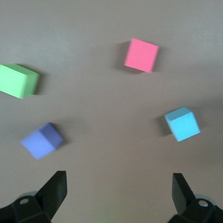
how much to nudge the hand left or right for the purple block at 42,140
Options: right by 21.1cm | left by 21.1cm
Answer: left by 21.1cm
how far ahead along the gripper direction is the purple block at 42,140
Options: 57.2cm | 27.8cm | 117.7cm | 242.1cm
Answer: 27.8cm
